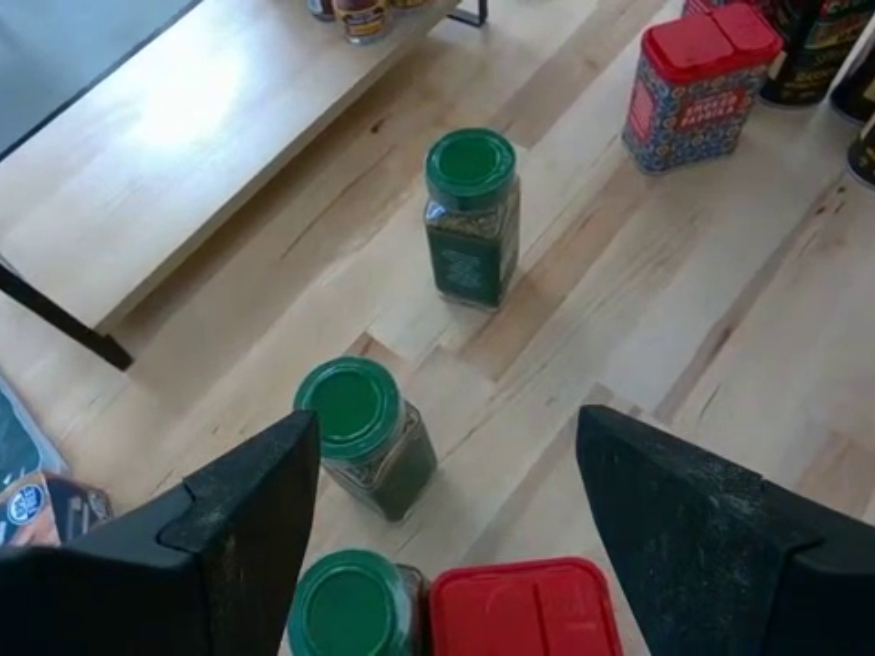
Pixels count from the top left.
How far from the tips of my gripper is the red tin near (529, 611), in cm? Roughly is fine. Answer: 14 centimeters in a straight line.
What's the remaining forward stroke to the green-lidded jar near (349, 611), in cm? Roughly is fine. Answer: 6 centimeters along the approach axis.
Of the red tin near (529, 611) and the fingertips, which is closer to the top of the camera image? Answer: The fingertips are closer to the top edge than the red tin near (529, 611).
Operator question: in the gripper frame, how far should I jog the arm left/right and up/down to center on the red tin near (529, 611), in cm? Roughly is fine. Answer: You'd move 4 centimeters to the right and 11 centimeters down.
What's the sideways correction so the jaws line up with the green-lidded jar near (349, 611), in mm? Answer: 23 millimeters to the left or so.
